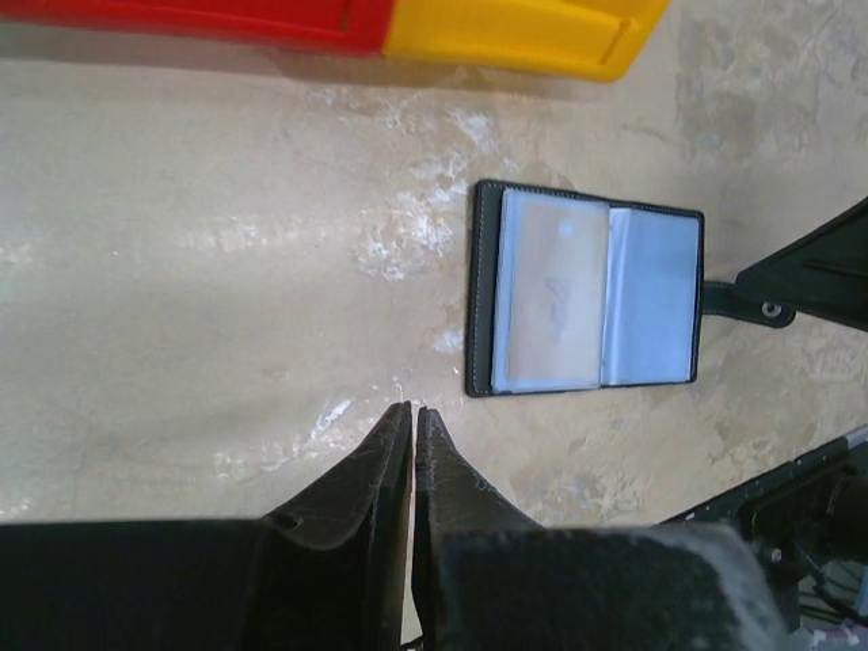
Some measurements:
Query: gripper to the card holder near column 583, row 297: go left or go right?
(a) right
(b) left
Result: a
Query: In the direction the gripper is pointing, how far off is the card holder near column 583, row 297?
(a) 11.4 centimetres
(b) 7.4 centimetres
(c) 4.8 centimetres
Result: a
